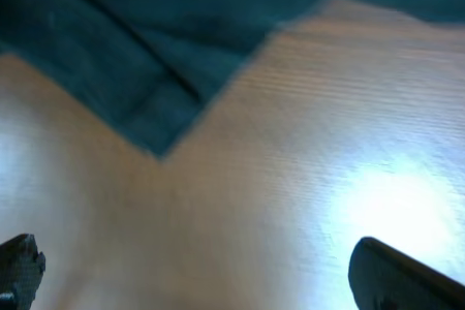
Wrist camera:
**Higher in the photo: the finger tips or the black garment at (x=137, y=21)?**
the black garment at (x=137, y=21)

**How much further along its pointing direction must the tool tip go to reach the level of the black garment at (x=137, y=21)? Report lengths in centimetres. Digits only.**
10.4

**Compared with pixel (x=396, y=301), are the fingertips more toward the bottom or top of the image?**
top

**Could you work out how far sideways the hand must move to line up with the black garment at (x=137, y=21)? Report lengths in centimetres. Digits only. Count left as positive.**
+3.0

